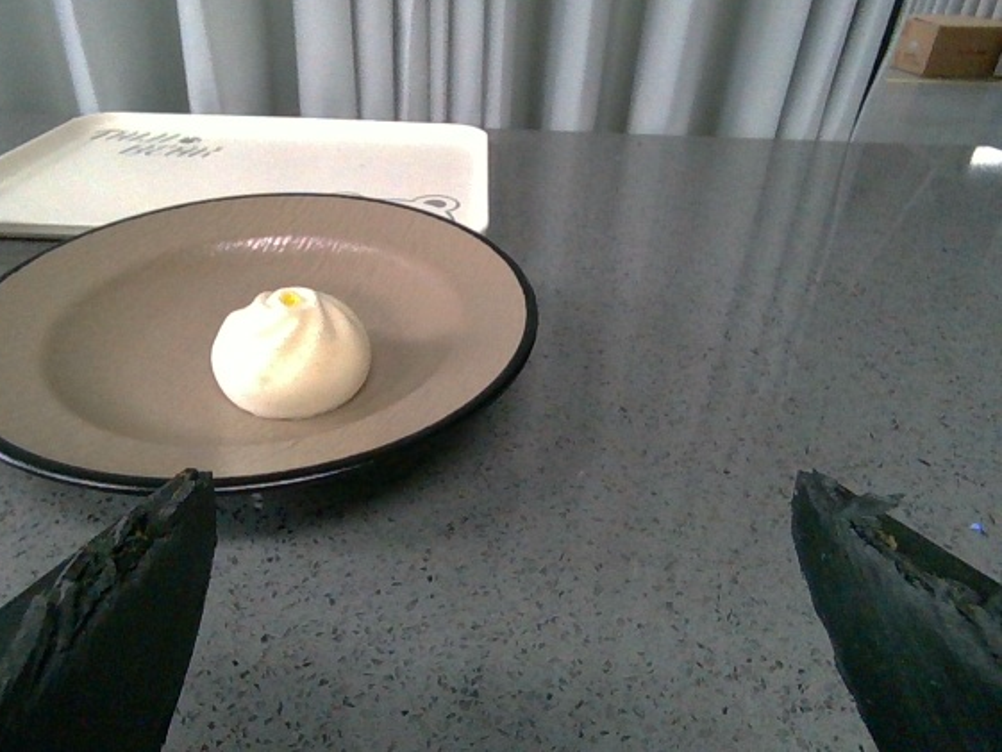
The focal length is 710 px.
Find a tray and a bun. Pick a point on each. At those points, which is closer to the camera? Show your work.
Tray: pixel (218, 163), depth ≈ 59.8 cm
Bun: pixel (292, 352), depth ≈ 24.6 cm
Compare the depths: 24.6 < 59.8
Answer: bun
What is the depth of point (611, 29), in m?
0.675
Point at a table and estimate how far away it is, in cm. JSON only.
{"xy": [717, 343], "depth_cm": 35.6}
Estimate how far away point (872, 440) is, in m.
0.291
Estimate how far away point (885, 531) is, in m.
0.083
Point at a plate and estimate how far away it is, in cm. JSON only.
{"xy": [75, 379], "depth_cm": 27.0}
